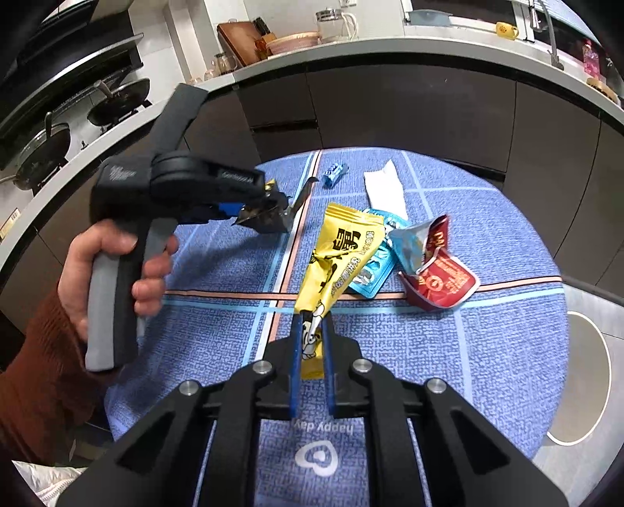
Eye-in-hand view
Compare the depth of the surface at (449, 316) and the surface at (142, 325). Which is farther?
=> surface at (449, 316)
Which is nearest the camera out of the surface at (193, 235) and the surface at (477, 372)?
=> surface at (477, 372)
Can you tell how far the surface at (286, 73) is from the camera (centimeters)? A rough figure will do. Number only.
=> 67
